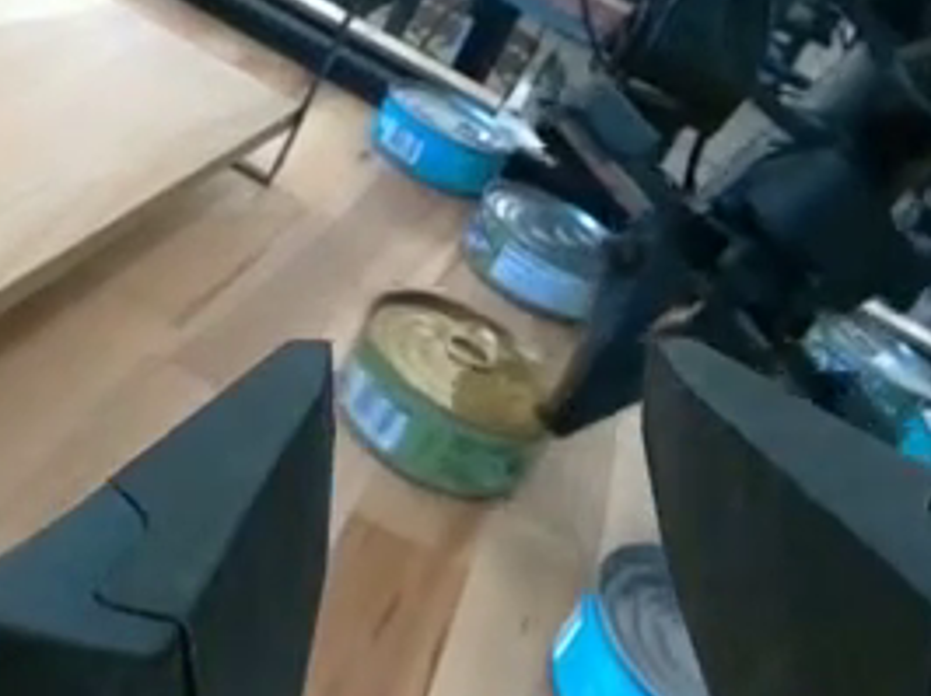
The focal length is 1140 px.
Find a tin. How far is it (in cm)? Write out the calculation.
Location: (442, 393)
Edges: (350, 350), (538, 443)
Apparent span = √((538 − 350)² + (443 − 350)²) = 210 px
Real span ≈ 7.7 cm
Depth = focal length × real span / apparent span = 1140 × 7.7 / 210 = 41.8 cm
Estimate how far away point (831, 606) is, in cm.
7.1
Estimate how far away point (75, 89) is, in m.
0.46
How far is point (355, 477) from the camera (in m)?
0.39
